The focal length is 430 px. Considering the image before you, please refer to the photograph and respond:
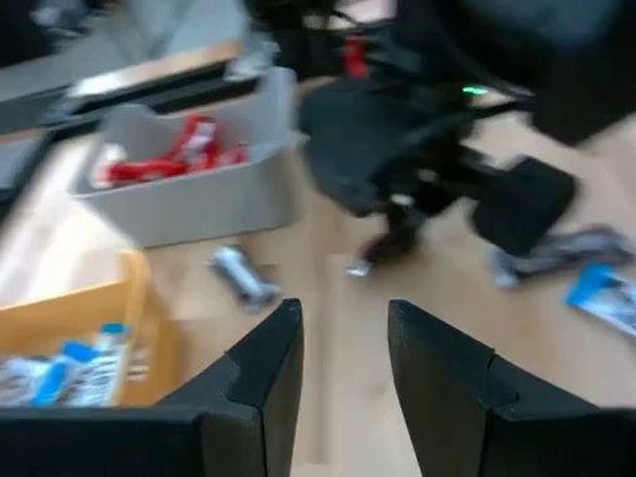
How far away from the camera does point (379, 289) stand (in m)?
0.32

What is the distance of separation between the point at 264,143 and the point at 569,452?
0.43 metres

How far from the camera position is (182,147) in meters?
0.44

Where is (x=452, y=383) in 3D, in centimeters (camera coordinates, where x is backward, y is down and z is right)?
(-6.9, 2.3, 2.2)

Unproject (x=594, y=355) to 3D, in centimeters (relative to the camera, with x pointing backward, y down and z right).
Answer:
(-25.1, 6.8, 16.1)

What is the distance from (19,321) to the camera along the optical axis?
0.34 metres

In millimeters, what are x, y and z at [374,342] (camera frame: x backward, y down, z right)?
(-291, 70, 38)

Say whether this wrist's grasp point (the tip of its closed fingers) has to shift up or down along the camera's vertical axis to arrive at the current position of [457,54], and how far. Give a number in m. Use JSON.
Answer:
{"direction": "up", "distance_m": 0.100}

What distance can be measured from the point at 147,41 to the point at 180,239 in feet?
10.79

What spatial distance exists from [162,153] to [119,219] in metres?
0.12

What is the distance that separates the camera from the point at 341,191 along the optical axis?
22.2cm

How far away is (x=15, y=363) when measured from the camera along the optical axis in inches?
12.99

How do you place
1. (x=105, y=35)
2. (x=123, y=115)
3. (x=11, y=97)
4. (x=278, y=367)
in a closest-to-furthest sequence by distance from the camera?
(x=278, y=367) → (x=123, y=115) → (x=11, y=97) → (x=105, y=35)

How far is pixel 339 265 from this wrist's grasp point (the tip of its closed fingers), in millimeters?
231

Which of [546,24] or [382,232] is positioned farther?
[382,232]

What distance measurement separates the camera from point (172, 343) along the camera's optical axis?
0.31 metres

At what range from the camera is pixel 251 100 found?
426 mm

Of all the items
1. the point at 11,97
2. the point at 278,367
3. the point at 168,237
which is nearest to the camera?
the point at 278,367

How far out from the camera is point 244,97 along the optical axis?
1.800 feet

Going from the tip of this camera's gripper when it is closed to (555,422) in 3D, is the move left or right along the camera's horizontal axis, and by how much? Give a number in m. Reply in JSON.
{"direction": "right", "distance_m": 0.018}

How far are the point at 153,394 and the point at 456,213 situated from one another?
0.842ft

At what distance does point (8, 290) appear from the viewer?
1.400 feet

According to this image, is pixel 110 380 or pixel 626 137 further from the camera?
pixel 626 137

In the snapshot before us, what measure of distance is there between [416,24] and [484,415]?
19.5 cm

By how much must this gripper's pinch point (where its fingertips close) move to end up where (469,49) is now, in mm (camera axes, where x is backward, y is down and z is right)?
(-71, -99, 56)

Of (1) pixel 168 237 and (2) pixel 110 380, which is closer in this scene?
(2) pixel 110 380

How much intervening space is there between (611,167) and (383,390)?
0.25m
